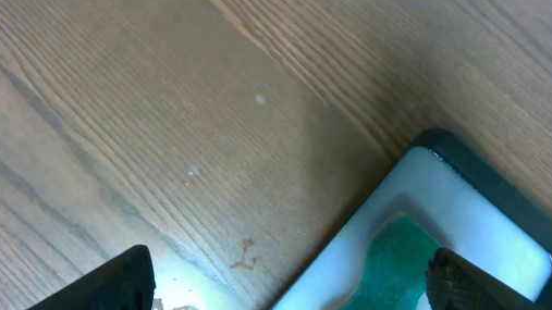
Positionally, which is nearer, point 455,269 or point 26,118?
point 455,269

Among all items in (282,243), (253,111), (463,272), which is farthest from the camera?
(253,111)

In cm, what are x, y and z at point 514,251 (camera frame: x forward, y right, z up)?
(31.6, 21.9, -8.9)

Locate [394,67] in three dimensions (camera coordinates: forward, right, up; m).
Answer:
(0.354, 0.122, 0.089)

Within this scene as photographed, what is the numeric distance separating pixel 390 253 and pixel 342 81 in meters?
0.17

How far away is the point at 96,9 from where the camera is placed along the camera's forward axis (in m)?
0.36

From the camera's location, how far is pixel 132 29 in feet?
1.16

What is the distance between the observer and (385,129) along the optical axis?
0.34 metres

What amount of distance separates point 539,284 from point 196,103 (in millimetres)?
355

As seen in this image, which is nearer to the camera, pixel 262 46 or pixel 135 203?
pixel 135 203

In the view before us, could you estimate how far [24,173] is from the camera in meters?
0.32

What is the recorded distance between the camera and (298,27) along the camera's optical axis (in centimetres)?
35.9

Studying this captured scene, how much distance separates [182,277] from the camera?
0.31 metres

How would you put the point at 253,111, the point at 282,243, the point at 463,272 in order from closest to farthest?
the point at 463,272 < the point at 282,243 < the point at 253,111

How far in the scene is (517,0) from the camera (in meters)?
0.38

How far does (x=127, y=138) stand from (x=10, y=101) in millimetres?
116

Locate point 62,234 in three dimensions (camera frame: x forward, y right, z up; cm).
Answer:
(31.2, -18.3, -6.8)

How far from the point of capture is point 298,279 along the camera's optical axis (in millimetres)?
306

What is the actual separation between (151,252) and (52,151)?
130 mm

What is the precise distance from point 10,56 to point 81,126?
102 millimetres

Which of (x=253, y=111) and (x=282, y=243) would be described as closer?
(x=282, y=243)

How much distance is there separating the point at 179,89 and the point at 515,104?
34.0 cm

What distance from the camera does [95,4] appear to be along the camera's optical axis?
1.171 ft
